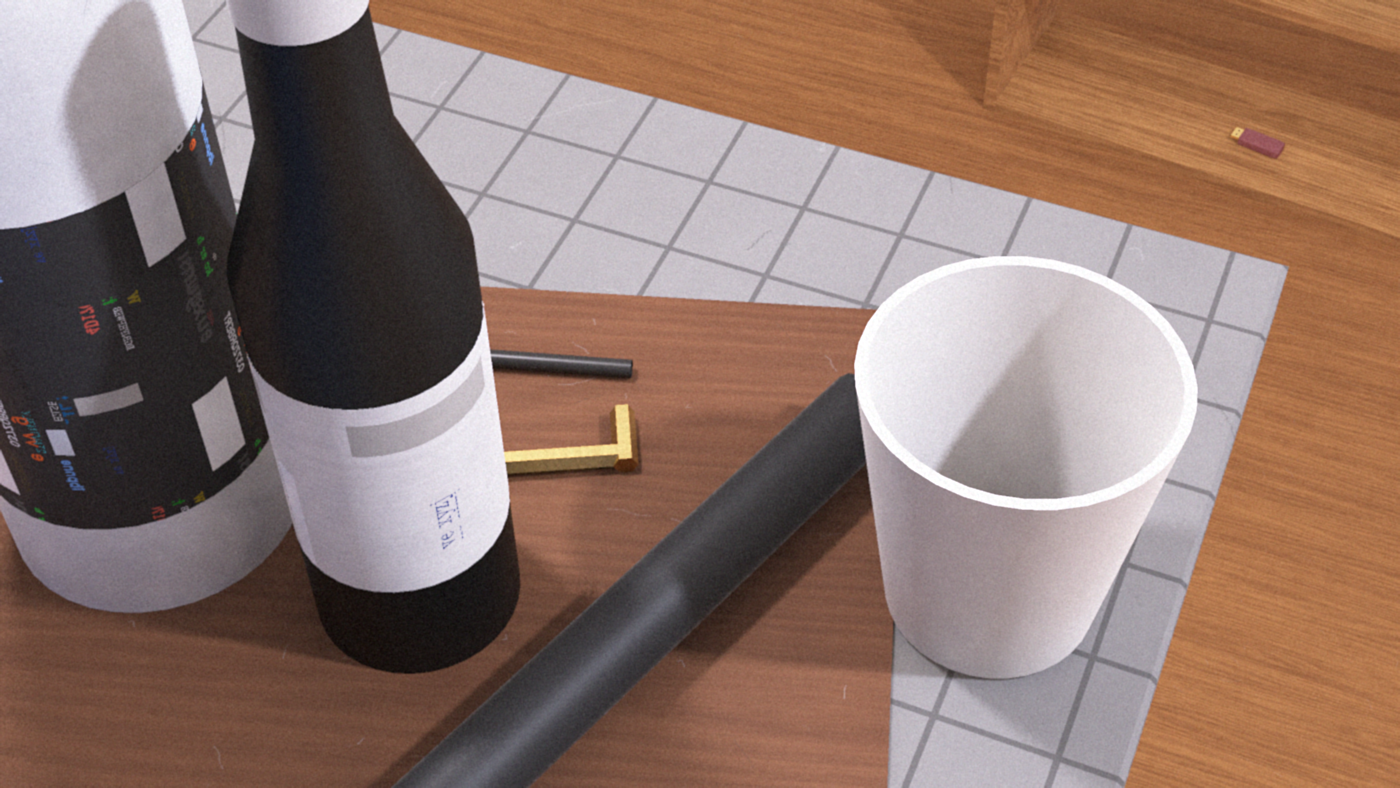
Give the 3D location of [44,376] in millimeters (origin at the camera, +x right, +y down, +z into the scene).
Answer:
(-166, -4, 500)

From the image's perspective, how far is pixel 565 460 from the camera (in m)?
0.606

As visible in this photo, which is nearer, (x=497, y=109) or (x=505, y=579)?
(x=505, y=579)

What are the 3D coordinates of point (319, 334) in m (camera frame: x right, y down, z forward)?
(-0.088, -0.014, 0.458)

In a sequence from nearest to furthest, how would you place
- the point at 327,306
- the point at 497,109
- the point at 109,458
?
the point at 327,306
the point at 109,458
the point at 497,109

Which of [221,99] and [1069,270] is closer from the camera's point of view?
[1069,270]

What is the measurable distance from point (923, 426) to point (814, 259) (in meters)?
0.125

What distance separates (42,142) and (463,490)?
138 millimetres

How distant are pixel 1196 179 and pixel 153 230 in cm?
161.0

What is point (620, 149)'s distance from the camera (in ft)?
2.335

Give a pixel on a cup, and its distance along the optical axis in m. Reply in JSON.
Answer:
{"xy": [1019, 425], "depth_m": 0.572}

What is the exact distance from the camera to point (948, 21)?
212.7cm

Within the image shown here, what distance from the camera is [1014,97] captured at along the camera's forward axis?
202.4 cm

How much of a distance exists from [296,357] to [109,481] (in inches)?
3.90

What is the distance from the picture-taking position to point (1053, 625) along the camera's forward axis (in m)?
0.536

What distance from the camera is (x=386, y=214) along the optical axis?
449 mm

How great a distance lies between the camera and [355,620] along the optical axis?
54.7cm

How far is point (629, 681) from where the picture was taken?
21.38 inches
